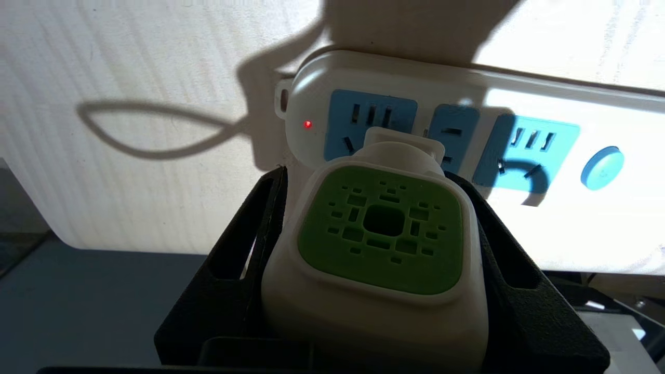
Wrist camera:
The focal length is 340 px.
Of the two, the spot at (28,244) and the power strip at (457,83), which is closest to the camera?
The power strip at (457,83)
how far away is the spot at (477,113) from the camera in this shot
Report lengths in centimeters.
About 14.8 centimeters
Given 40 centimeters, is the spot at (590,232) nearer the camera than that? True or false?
True
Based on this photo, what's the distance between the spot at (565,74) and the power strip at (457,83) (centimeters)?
About 6.5 centimeters
